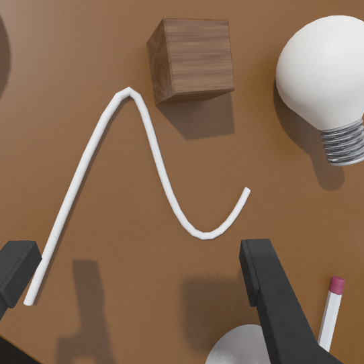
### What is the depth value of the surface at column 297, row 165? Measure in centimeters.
about 20.5 cm

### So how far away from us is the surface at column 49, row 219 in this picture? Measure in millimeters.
about 148 mm

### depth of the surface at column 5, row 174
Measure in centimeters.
about 13.8 cm

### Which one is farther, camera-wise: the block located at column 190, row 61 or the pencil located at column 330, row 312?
the pencil

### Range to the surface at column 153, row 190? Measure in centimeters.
about 16.7 cm

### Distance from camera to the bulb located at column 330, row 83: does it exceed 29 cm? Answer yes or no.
no

